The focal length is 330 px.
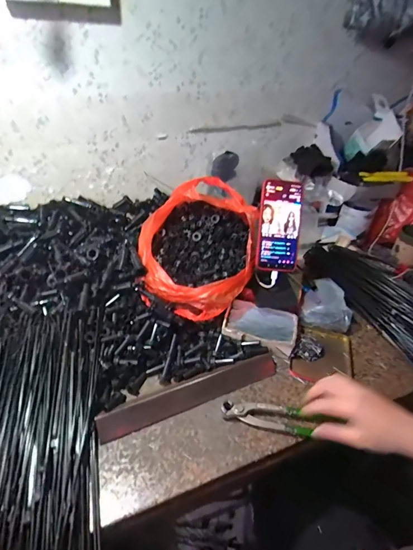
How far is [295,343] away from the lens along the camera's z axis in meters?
0.58

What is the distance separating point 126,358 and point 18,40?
1.952 ft

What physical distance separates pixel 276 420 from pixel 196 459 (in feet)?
0.43

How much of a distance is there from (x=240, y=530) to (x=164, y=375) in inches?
29.82

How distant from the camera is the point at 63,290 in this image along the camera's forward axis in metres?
0.60

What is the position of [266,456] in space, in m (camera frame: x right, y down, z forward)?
(0.081, 0.246, 0.451)

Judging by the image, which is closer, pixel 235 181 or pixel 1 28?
pixel 1 28

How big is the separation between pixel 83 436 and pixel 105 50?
2.272 ft

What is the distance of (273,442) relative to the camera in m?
0.47

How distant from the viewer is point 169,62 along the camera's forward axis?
712 mm

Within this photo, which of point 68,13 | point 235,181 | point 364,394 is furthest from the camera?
point 235,181

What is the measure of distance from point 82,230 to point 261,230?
424 mm

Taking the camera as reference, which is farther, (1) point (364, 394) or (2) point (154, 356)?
(2) point (154, 356)

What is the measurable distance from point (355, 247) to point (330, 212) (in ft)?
0.41

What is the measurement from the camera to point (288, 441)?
468mm

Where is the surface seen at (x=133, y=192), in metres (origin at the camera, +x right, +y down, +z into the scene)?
(-0.191, -0.216, 0.867)

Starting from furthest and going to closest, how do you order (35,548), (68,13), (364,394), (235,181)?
(235,181) → (68,13) → (364,394) → (35,548)

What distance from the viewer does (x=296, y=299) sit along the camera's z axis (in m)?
0.64

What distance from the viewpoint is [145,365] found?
1.779 feet

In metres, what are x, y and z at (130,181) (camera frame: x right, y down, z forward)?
(-0.193, -0.239, 0.851)

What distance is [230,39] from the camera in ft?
2.35

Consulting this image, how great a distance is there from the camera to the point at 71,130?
72.3 cm
